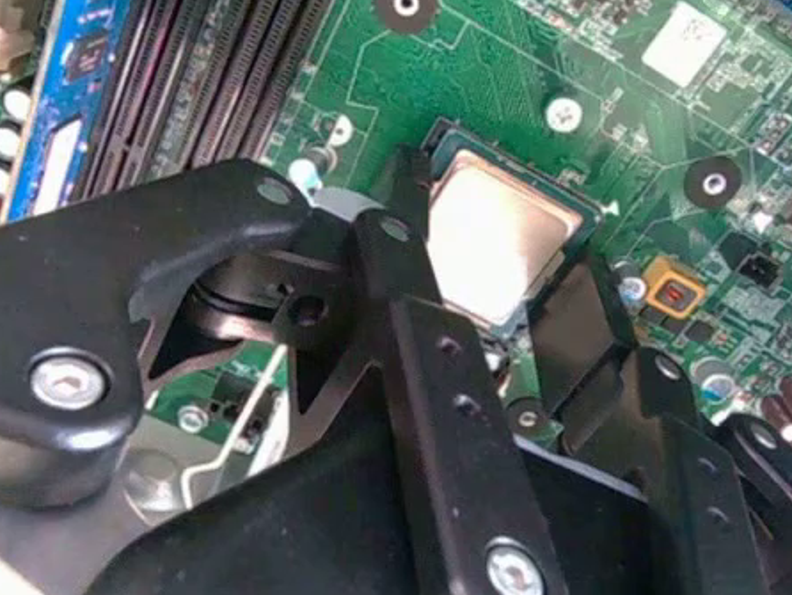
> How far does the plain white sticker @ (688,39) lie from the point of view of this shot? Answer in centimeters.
Approximately 13.7 centimetres.
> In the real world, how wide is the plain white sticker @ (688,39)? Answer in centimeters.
Approximately 1.1 centimetres.
